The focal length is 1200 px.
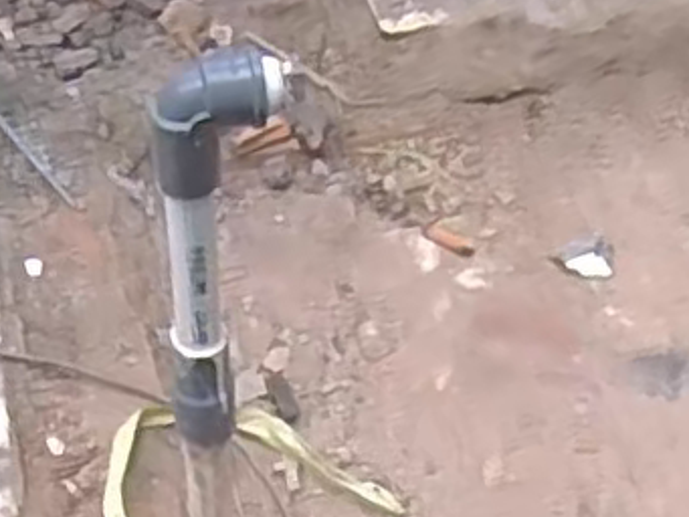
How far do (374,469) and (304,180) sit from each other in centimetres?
35.3

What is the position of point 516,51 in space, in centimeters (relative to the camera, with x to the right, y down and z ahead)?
(17.1, -20.8, 125.0)

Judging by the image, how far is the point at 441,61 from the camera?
124.7cm

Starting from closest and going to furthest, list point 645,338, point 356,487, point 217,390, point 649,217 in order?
point 217,390 → point 356,487 → point 645,338 → point 649,217

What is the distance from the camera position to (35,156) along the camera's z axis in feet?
3.60

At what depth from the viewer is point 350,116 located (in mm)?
1228

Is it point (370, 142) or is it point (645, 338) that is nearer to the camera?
point (645, 338)

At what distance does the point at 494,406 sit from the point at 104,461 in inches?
12.84

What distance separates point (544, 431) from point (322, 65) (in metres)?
0.47

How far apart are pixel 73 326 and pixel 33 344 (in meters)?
0.04

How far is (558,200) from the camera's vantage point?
3.907ft

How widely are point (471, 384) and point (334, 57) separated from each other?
16.15 inches

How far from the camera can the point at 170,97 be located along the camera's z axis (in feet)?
1.58

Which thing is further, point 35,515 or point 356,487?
point 356,487

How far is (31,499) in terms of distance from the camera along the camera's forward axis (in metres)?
0.84

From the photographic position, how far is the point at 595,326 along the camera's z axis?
1066mm

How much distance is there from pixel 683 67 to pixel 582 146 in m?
0.15

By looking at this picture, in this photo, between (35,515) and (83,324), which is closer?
(35,515)

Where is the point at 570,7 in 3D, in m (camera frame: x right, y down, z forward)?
(0.231, -0.258, 1.288)

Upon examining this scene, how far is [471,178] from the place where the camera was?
47.46 inches

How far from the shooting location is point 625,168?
1220mm

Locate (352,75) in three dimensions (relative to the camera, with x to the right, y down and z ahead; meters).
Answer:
(0.007, -0.186, 1.245)

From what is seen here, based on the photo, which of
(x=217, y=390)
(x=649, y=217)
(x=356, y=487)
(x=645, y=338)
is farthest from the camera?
(x=649, y=217)
